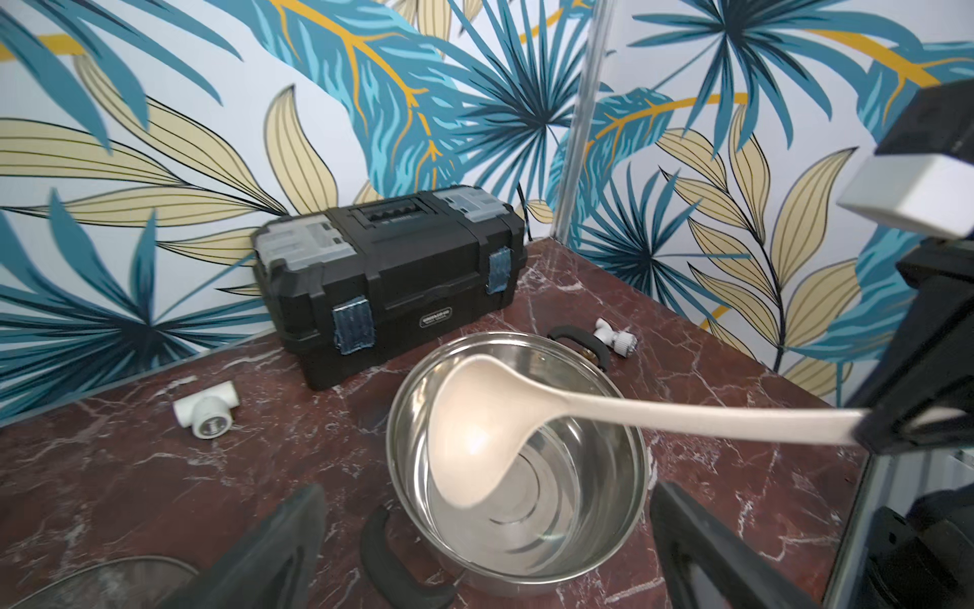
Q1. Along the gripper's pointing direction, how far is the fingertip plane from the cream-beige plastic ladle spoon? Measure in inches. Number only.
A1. 4.4

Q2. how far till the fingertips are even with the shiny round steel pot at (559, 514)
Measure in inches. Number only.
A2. 7.4

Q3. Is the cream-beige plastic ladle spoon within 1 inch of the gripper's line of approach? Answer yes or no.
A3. no

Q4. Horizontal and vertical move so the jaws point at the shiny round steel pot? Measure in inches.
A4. right: 3.4, down: 11.8

